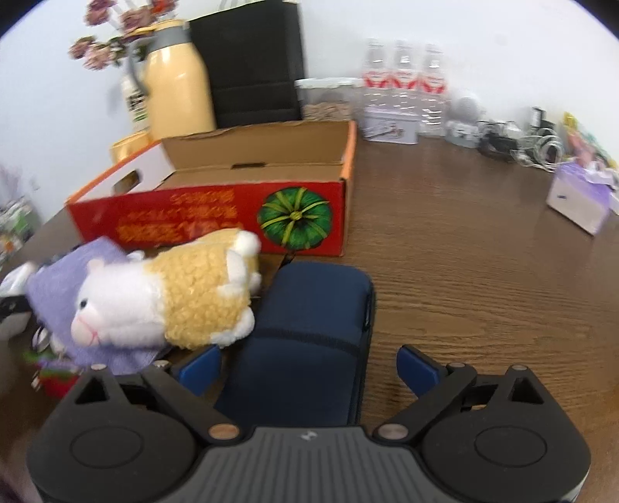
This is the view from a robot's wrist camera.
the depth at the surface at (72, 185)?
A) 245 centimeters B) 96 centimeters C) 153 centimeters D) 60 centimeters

B

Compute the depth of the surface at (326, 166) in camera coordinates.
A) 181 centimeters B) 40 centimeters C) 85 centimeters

B

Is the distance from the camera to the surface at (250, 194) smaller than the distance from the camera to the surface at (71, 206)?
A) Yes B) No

A

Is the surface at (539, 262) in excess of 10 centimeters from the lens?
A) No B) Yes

B

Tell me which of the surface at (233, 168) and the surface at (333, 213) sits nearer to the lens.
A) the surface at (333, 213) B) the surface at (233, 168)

A

